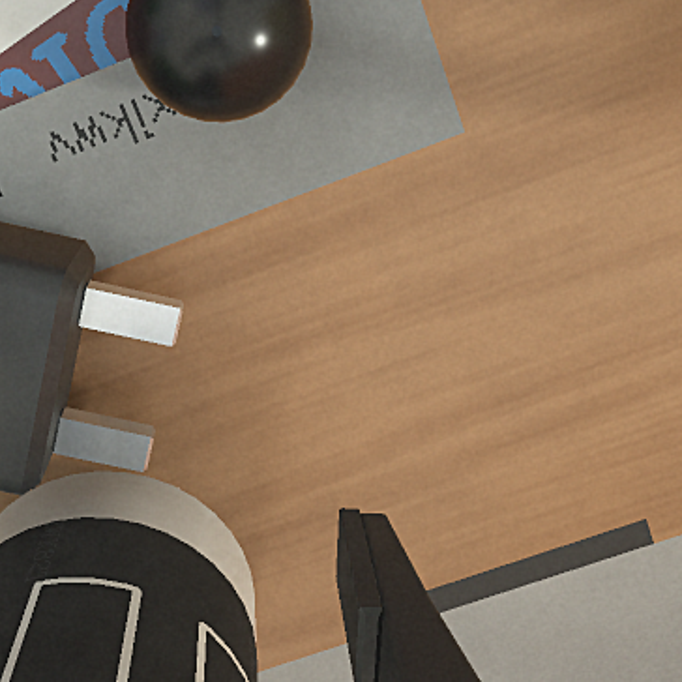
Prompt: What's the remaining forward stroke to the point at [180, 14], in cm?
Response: The axial distance from the jaws to the point at [180, 14] is 3.7 cm.

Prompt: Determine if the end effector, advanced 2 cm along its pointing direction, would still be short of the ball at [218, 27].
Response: Yes.

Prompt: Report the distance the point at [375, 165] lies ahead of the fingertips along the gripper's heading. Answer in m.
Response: The gripper's remaining advance to be level with the point at [375, 165] is 0.062 m.

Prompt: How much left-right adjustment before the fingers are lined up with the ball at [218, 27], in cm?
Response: Compared with the fingertips, the ball at [218, 27] sits off to the side by 1.7 cm to the right.

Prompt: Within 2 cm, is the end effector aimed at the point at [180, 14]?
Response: No.

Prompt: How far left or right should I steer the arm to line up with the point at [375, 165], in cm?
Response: Centering the tool tip on the point at [375, 165] calls for a sideways translation of 4.2 cm to the right.

